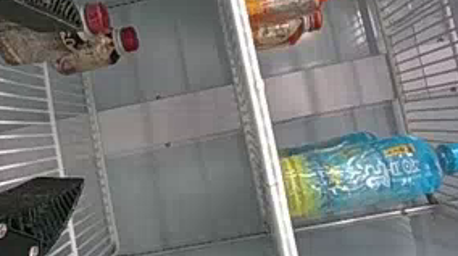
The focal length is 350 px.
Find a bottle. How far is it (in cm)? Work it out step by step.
Pixel: (362, 174)
Edges: (374, 140), (385, 202)
Size in the image = √((385 - 374)² + (202 - 140)²) = 63 px
Physical size ≈ 6.3 cm
Depth = focal length · physical size / size in the image = 350 · 6.3 / 63 = 35.0 cm
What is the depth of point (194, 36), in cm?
67.7
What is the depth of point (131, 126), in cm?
66.6
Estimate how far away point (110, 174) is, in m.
0.672
